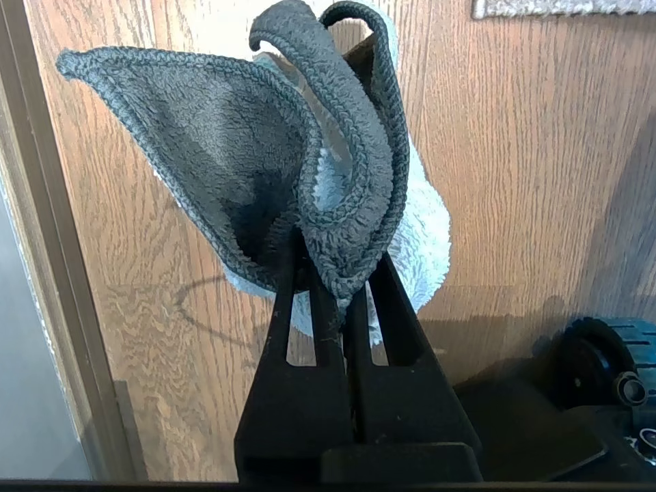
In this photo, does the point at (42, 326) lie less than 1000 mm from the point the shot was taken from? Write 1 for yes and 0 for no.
1
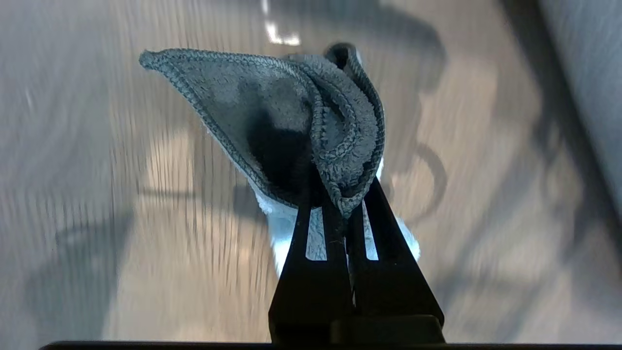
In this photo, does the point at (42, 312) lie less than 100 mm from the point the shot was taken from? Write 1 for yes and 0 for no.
0
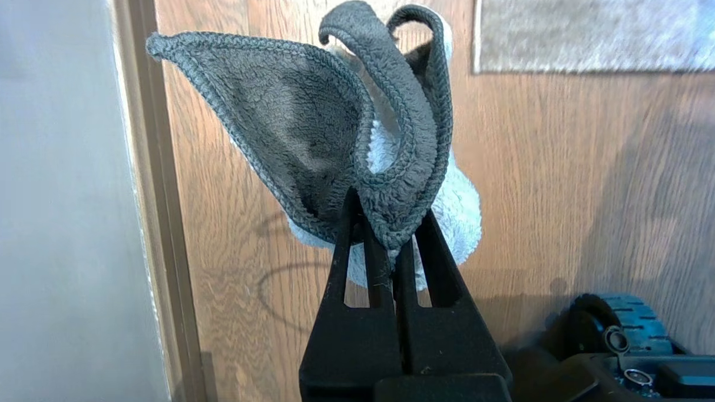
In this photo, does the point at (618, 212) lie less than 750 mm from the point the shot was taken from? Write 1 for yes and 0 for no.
1
